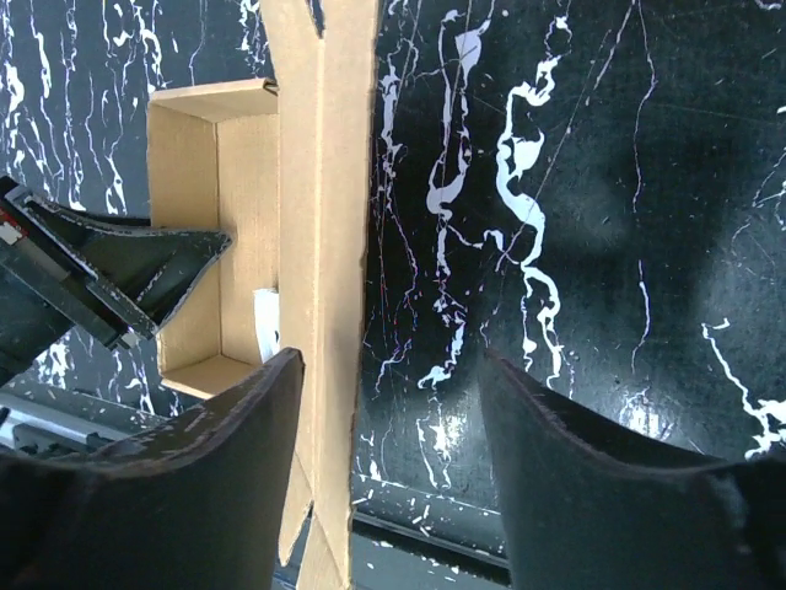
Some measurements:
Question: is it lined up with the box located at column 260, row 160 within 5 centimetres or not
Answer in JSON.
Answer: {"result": false}

